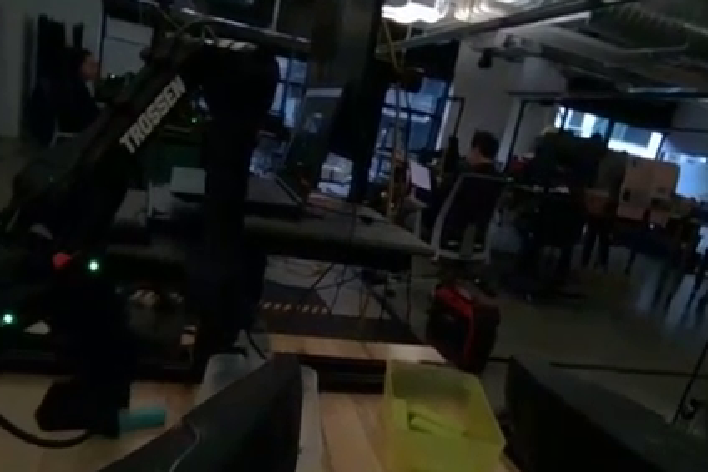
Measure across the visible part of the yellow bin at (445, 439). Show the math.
Physical size ~ 13.3 cm
Edges: (384, 420), (501, 432)
Apparent size = sqrt((501 - 384)**2 + (432 - 420)**2) = 118 px
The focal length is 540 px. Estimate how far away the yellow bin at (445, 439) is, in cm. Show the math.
Depth = focal length * physical size / apparent size = 540 * 13.3 / 118 = 60.9 cm
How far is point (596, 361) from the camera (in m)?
3.48
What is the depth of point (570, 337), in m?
3.79
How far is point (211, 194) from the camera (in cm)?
61.6
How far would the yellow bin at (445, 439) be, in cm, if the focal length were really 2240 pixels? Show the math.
Depth = focal length * physical size / apparent size = 2240 * 13.3 / 118 = 252.5 cm
